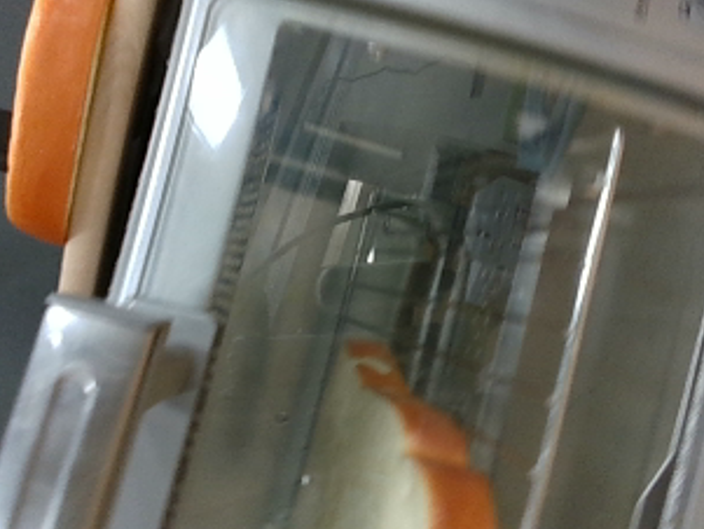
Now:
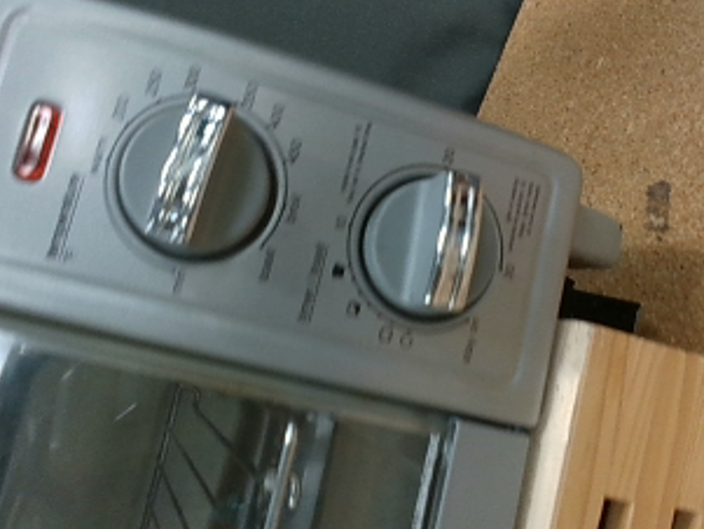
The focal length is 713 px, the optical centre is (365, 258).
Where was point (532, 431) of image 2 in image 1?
out of view
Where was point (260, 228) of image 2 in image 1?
out of view
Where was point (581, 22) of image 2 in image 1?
out of view
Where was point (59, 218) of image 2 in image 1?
out of view
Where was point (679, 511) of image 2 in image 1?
out of view
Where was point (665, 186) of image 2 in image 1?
out of view
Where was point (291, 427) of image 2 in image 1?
[615, 139]
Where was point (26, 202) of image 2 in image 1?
out of view
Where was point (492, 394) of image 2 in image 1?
out of view
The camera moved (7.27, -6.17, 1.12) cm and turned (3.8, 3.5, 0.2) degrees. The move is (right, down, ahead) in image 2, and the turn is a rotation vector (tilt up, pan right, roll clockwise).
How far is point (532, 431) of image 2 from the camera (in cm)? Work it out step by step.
Match in image 1: out of view, so can't triangulate
Depth ≈ 19.9 cm
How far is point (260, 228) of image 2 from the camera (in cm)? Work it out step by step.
Match in image 1: out of view, so can't triangulate
Depth ≈ 17.7 cm
